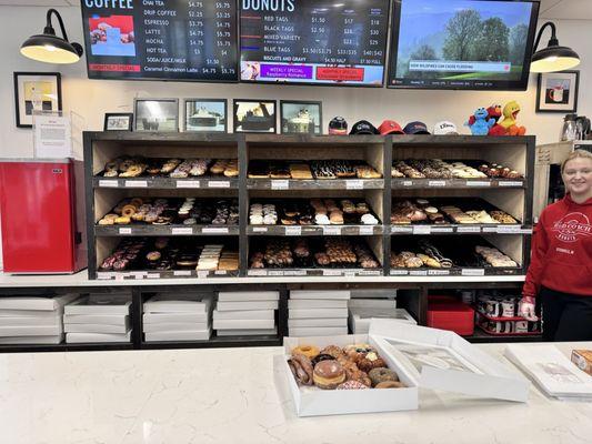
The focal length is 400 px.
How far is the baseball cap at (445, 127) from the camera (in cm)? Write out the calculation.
Edges: (433, 128), (457, 127)
Actual span ≈ 18.4 cm
Span in pixels = √((457 − 433)² + (128 − 127)²) = 24 px
Depth = focal length × actual span ÷ span in pixels = 400 × 18.4 ÷ 24 = 306.7 cm
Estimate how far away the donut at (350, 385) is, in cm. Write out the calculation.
Edges: (336, 387), (369, 387)
Actual span ≈ 9.7 cm
Span in pixels = 369 − 336 = 33 px
Depth = focal length × actual span ÷ span in pixels = 400 × 9.7 ÷ 33 = 117.6 cm
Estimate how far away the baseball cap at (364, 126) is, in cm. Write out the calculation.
Edges: (349, 132), (379, 132)
Actual span ≈ 22.8 cm
Span in pixels = 379 − 349 = 30 px
Depth = focal length × actual span ÷ span in pixels = 400 × 22.8 ÷ 30 = 304.0 cm
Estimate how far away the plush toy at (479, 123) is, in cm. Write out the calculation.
Edges: (466, 122), (495, 122)
Actual span ≈ 23.6 cm
Span in pixels = 495 − 466 = 29 px
Depth = focal length × actual span ÷ span in pixels = 400 × 23.6 ÷ 29 = 325.5 cm
